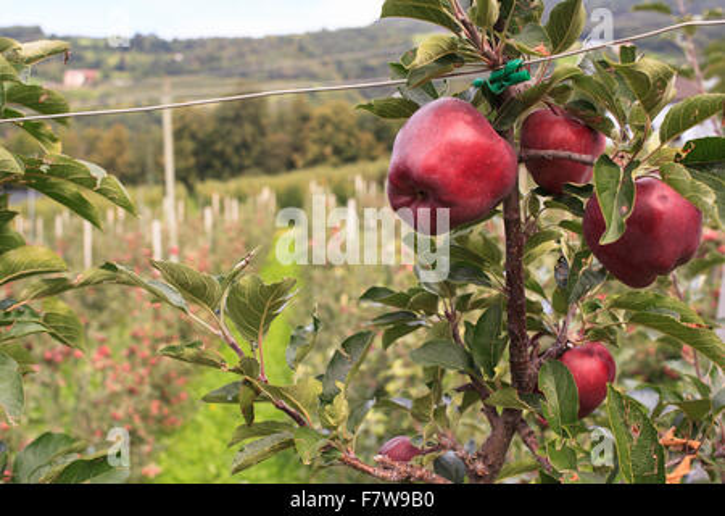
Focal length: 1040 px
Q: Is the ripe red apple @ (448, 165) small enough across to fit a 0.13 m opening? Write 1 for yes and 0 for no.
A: 1
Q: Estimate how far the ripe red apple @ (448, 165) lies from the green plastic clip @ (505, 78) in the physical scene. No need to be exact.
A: The vector from the green plastic clip @ (505, 78) to the ripe red apple @ (448, 165) has a length of 0.07 m.
